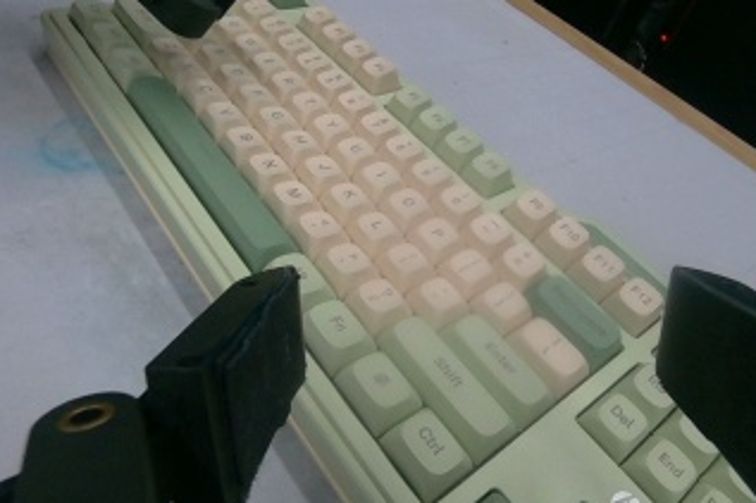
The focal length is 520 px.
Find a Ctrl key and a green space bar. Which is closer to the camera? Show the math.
Ctrl key: pixel (428, 456), depth ~ 14.2 cm
Green space bar: pixel (256, 234), depth ~ 17.9 cm
Compare the depths: 14.2 < 17.9
Closer to the camera: Ctrl key
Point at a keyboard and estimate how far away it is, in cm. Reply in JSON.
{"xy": [513, 456], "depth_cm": 15.4}
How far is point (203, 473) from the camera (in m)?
0.067
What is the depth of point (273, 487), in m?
0.153
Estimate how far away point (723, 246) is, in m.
0.310
